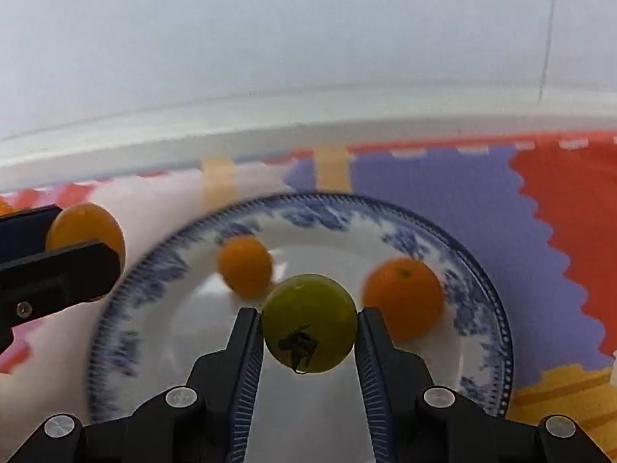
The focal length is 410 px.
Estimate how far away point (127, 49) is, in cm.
27.4
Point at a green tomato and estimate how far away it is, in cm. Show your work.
Location: (308, 317)
Edges: (309, 274), (309, 372)
Apparent size = 372 − 274 = 98 px
Actual size ≈ 3.0 cm
Distance = focal length × actual size / apparent size = 410 × 3.0 / 98 = 12.6 cm
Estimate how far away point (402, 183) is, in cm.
28.7
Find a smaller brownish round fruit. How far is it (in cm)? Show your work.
Location: (244, 262)
Edges: (226, 285), (266, 248)
Apparent size = √((266 − 226)² + (285 − 248)²) = 54 px
Actual size ≈ 3.0 cm
Distance = focal length × actual size / apparent size = 410 × 3.0 / 54 = 22.8 cm
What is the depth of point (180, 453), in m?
0.064
